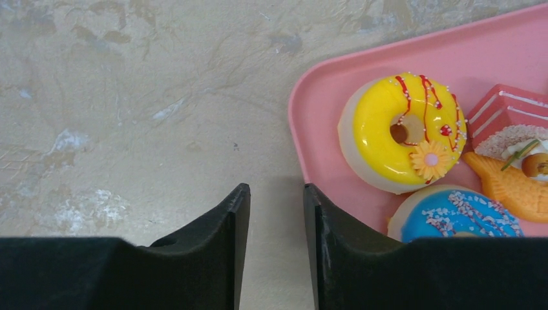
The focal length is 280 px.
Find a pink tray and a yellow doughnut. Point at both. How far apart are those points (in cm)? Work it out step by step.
Pink tray: at (490, 51), depth ≈ 18.2 cm
Yellow doughnut: at (402, 126), depth ≈ 15.8 cm
Difference across the image ≈ 8.7 cm
Depth difference = 18.2 - 15.8 = 2.4 cm
Total distance = sqrt(difference across the image^2 + depth difference^2) = sqrt(8.7^2 + 2.4^2) = 9.0 cm
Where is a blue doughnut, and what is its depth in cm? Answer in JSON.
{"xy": [452, 211], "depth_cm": 14.2}
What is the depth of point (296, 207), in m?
0.177
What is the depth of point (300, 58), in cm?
18.8
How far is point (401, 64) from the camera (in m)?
0.184
